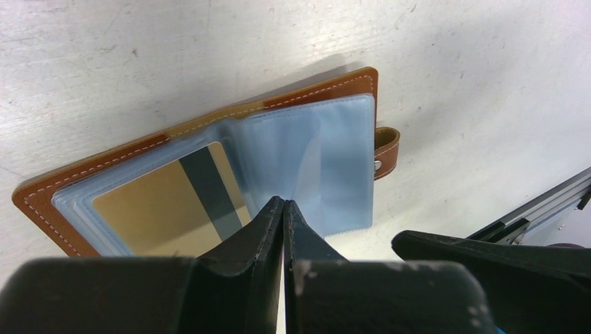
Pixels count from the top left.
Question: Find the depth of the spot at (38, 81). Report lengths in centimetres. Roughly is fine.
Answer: 10

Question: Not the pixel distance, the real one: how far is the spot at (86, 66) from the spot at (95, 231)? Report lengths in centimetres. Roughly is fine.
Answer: 7

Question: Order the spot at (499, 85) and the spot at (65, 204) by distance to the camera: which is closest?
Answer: spot at (65, 204)

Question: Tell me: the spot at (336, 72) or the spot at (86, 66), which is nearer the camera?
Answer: spot at (86, 66)

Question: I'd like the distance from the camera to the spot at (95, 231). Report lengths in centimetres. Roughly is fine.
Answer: 12

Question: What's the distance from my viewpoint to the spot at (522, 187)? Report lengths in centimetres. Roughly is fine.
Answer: 37

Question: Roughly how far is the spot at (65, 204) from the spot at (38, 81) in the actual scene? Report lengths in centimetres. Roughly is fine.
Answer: 5

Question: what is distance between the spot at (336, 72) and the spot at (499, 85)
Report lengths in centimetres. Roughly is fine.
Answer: 16

